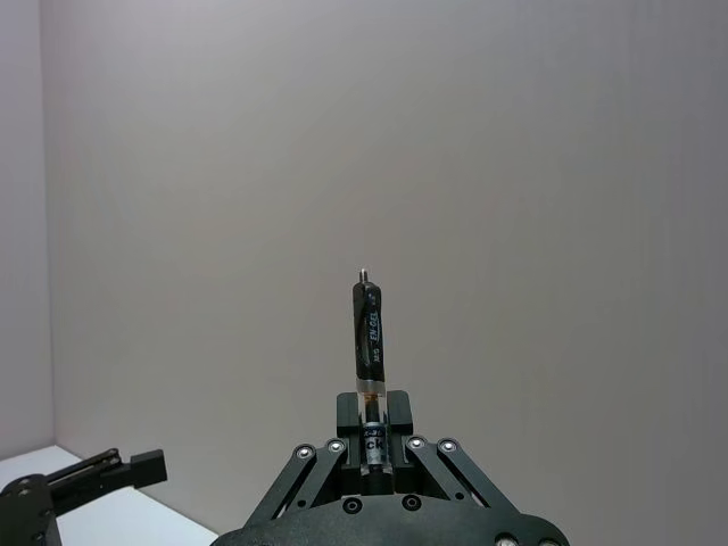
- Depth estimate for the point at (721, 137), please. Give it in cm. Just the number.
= 22.2
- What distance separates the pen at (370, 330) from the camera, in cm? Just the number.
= 15.0
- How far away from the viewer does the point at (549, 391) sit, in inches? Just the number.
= 11.0
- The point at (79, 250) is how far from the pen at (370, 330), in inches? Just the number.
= 27.7
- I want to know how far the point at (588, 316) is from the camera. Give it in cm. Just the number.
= 26.4
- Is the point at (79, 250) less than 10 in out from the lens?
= No.
